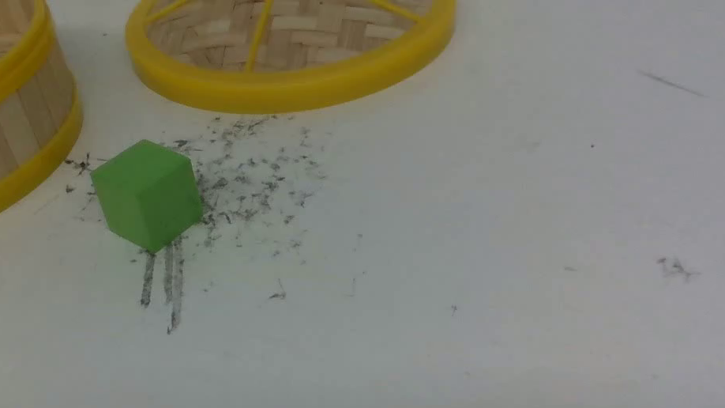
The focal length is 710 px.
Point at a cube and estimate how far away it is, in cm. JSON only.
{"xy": [144, 180], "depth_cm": 31.7}
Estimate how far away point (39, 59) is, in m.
0.374
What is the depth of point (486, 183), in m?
0.338
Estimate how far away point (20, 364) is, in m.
0.291
